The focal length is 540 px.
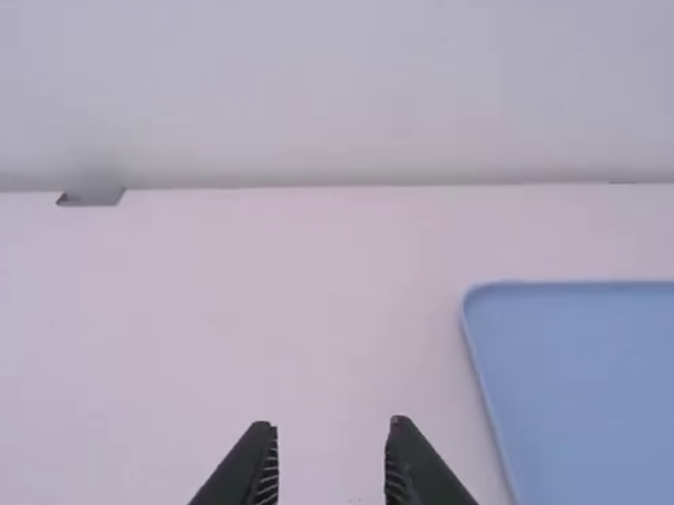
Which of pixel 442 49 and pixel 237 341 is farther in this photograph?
pixel 442 49

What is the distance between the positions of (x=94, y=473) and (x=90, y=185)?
0.37 meters

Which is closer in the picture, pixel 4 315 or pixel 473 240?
pixel 4 315

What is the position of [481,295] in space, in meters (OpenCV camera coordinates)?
(0.114, 0.034, 0.424)

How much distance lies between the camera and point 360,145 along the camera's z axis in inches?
22.35

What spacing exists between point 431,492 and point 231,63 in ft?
1.67

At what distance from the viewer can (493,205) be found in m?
0.54

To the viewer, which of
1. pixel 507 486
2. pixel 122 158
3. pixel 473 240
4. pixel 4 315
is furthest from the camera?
pixel 122 158

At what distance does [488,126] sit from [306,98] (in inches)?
7.55

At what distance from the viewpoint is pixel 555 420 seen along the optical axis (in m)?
0.33

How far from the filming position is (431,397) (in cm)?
35.1

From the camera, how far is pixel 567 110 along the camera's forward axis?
54.9cm

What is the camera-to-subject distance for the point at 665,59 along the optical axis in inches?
20.45

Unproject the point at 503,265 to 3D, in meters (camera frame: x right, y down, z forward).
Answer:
(0.144, 0.011, 0.464)

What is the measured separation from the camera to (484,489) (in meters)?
0.30

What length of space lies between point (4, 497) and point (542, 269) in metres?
0.42

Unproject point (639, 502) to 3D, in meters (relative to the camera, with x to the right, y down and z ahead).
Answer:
(0.165, 0.137, 0.290)

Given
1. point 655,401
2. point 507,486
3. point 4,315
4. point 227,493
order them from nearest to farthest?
point 227,493, point 507,486, point 655,401, point 4,315

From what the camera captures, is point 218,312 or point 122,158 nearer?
point 218,312

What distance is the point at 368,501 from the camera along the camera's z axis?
0.29 meters

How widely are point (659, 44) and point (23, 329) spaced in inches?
24.19

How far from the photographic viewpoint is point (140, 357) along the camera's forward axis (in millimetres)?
376

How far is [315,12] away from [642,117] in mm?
352
